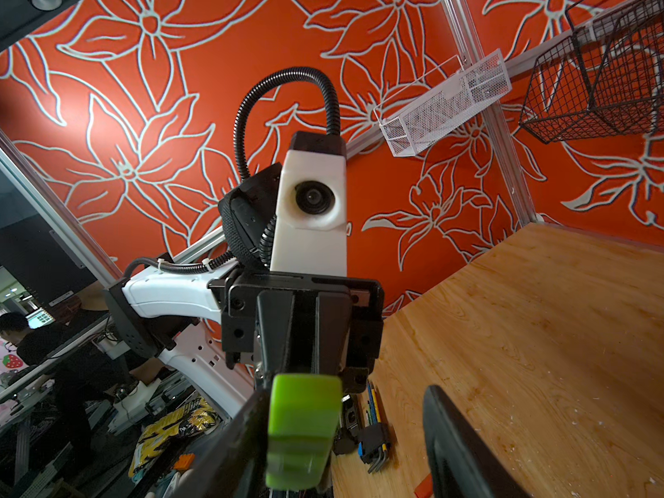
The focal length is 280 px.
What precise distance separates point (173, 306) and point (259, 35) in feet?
1.864

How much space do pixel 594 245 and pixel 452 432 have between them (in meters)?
0.740

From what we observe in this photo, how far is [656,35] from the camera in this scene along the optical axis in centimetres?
35.0

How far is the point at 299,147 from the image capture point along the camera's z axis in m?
0.156

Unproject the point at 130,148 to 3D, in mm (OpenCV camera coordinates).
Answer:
(-456, -214, 660)

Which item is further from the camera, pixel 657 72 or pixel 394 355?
pixel 394 355

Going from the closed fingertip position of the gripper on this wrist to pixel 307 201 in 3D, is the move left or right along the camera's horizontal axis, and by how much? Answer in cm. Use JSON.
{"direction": "left", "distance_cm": 2.0}

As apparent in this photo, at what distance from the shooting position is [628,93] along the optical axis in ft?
1.358

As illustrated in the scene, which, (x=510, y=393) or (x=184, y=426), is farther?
(x=184, y=426)

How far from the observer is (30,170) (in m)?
0.645

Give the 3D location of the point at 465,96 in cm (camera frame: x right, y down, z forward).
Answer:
(29.4, -31.1, 58.7)

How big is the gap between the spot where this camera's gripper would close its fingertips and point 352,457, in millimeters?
500

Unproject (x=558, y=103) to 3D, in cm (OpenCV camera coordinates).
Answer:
(46.1, -27.6, 53.0)

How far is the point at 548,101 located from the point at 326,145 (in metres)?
0.646

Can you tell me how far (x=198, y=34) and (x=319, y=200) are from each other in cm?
67.3

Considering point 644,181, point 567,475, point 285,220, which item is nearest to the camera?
point 285,220

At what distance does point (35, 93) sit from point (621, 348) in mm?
1163

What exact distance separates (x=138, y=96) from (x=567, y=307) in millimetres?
967

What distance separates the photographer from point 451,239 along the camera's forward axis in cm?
80.4

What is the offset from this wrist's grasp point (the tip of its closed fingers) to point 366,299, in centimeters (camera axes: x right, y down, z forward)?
(1.7, -1.8, 8.8)

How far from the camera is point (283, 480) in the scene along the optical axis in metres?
0.083

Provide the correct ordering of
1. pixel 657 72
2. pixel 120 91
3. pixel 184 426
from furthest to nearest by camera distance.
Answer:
pixel 184 426, pixel 120 91, pixel 657 72

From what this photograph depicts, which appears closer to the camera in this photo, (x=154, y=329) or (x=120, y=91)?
(x=154, y=329)

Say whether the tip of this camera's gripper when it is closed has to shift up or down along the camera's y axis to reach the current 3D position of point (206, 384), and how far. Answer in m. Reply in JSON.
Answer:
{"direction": "down", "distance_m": 0.152}

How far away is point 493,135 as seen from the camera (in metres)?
0.735

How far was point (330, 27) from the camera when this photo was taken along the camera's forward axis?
637 mm

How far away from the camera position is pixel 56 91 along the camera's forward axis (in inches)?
24.42
